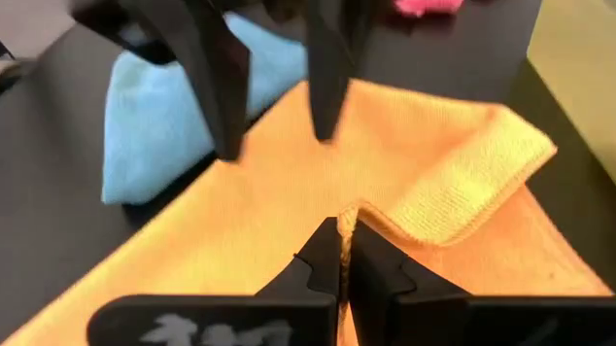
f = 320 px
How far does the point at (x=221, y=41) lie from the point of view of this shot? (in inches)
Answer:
Its depth is about 5.6 inches.
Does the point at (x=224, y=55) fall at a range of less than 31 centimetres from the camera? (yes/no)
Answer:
Yes
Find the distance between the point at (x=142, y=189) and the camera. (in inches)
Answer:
Maybe 7.7 inches.
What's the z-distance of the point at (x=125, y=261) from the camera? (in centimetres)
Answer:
Estimated at 16.8 centimetres.
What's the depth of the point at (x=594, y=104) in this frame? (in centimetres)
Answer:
Close to 19.6 centimetres.
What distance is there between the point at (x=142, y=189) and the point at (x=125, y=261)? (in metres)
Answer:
Close to 0.047 metres.
